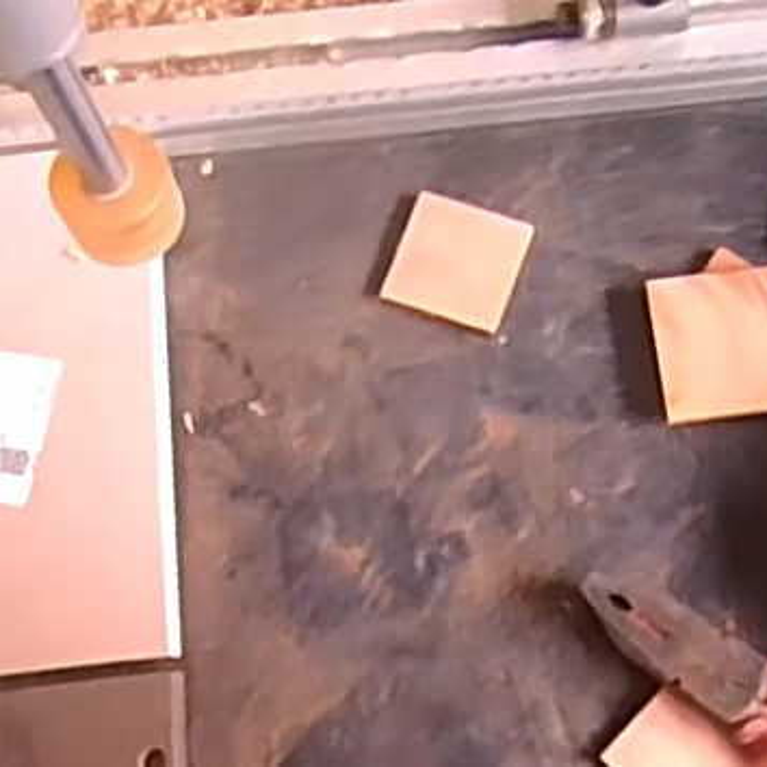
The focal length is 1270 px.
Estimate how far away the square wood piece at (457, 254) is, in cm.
53.7
